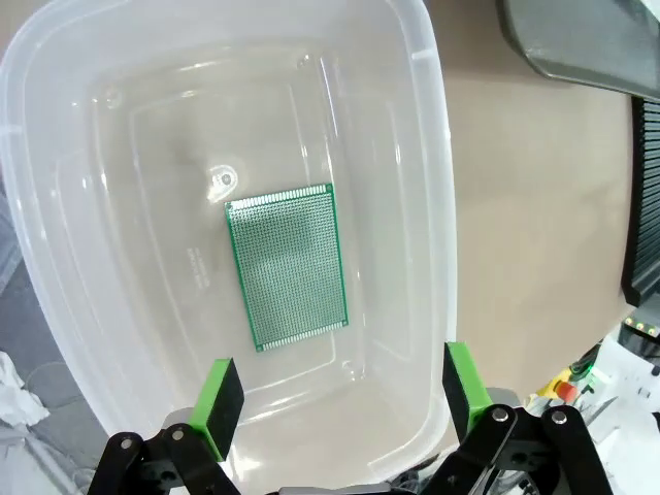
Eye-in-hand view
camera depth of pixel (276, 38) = 23.1 cm
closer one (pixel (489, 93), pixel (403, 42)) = pixel (403, 42)
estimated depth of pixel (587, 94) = 36.7 cm
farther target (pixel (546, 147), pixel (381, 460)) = pixel (546, 147)
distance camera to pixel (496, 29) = 29.4 cm
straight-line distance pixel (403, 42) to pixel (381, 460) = 28.2 cm
